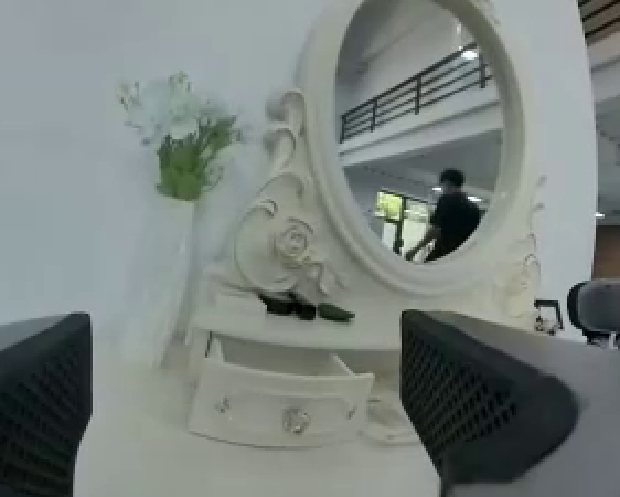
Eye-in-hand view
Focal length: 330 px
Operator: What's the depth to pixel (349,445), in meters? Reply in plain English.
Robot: Approximately 0.342m.
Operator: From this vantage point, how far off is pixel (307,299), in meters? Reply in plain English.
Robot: It's 0.525m away.
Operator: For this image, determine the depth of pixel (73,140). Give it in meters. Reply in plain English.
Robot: That's 0.415m.
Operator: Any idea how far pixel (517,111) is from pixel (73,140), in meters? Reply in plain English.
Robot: They're about 0.878m apart.
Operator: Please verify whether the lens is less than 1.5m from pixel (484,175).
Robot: yes
